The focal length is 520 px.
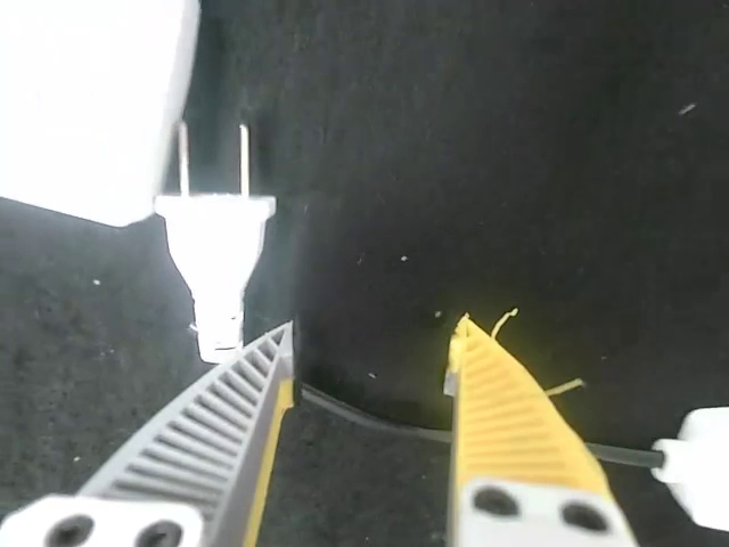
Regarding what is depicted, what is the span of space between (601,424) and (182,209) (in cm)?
12.3

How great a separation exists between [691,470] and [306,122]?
133 millimetres

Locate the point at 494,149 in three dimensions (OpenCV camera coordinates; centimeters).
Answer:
(3.4, -2.7, 12.3)

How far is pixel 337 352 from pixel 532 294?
5.2 centimetres

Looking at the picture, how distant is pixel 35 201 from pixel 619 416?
151mm

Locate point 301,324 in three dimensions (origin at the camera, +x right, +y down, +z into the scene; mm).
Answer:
(-13, 15, 131)

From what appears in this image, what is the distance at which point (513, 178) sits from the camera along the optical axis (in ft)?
0.410

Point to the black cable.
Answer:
[362,417]

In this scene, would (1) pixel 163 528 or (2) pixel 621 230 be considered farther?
(2) pixel 621 230

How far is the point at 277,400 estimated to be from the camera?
10.8 cm

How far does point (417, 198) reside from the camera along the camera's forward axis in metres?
0.125

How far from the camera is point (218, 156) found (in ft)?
0.392

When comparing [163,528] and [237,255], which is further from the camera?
[237,255]

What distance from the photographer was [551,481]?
3.15 inches

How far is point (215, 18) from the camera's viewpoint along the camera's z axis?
0.113 m

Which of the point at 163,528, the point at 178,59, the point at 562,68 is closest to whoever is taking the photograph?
the point at 163,528

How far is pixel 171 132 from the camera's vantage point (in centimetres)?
10.3

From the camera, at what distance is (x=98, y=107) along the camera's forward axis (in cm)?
9.6
